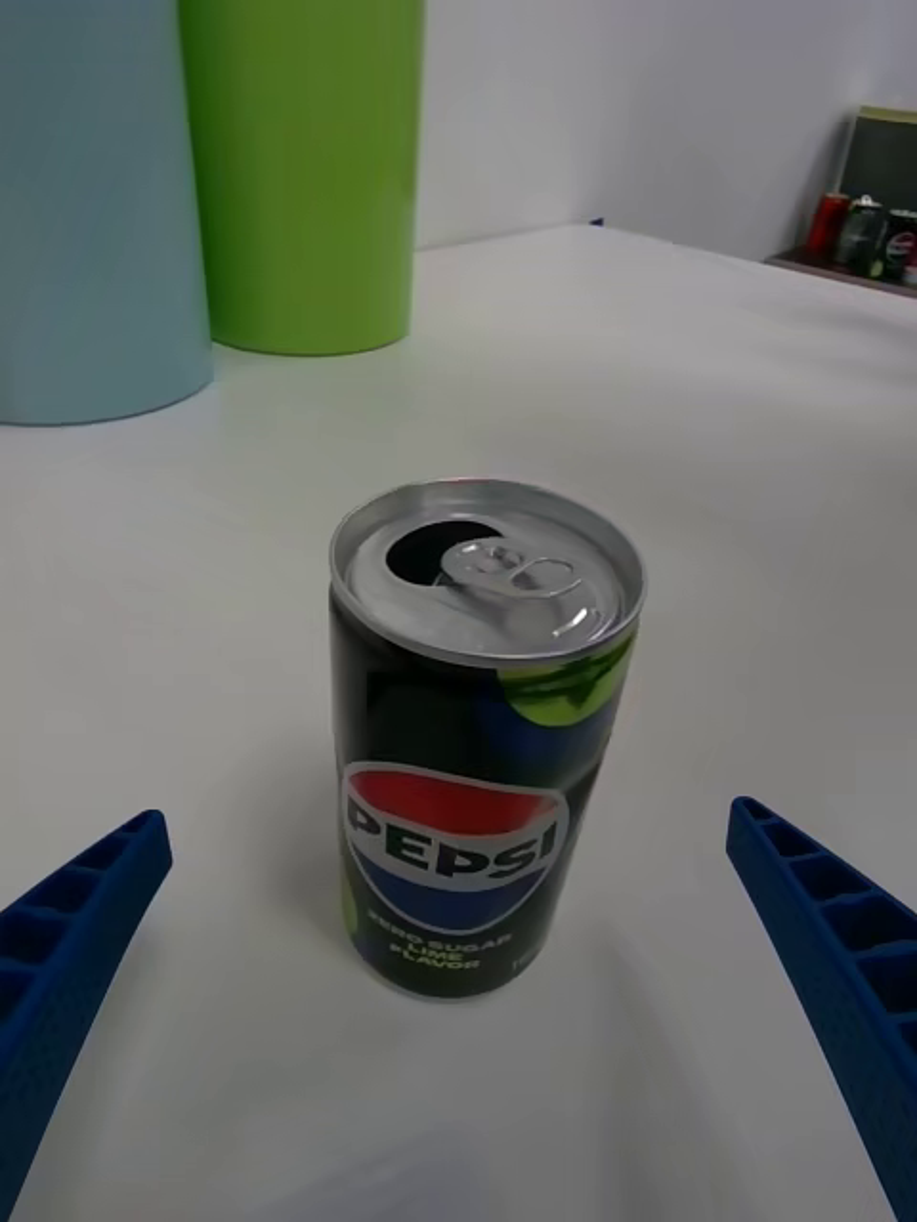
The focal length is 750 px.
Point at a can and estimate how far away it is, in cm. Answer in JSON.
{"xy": [482, 736], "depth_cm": 11.6}
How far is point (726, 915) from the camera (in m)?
0.190
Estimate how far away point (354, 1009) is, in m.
0.165
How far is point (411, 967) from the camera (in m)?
0.162
